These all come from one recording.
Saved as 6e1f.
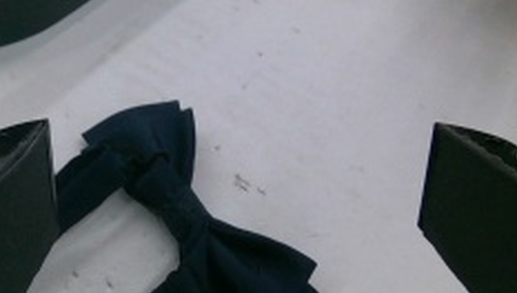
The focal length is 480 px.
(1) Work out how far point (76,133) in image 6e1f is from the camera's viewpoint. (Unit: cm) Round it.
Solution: ~22 cm.
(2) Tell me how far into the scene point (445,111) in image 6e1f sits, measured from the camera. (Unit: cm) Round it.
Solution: ~28 cm.
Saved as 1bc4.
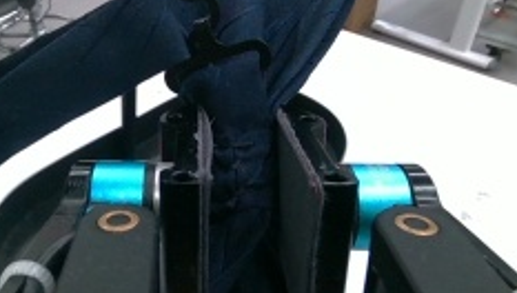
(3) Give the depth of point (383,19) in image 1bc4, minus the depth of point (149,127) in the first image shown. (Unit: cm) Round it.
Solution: 209 cm.
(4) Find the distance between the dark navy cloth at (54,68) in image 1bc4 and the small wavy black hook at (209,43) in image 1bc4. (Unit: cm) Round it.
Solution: ~3 cm.
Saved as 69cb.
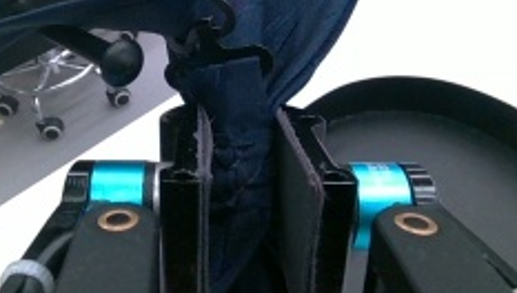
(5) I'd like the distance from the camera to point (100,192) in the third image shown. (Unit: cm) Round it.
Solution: ~8 cm.
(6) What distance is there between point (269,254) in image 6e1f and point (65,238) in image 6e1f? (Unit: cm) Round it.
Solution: ~8 cm.
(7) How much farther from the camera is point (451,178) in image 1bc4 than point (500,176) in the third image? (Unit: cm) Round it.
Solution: 10 cm.
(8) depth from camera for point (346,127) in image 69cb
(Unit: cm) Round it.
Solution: ~34 cm.
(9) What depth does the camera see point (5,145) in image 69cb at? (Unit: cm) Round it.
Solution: ~126 cm.
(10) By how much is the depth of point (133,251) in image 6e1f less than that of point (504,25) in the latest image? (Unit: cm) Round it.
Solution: 26 cm.
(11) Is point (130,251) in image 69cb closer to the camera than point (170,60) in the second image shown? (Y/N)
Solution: Y.
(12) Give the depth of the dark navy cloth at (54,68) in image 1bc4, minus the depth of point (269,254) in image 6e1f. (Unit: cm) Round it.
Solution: -12 cm.
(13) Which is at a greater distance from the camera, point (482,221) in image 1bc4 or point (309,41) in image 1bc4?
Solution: Point (482,221) in image 1bc4.
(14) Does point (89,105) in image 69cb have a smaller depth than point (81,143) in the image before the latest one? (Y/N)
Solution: N.
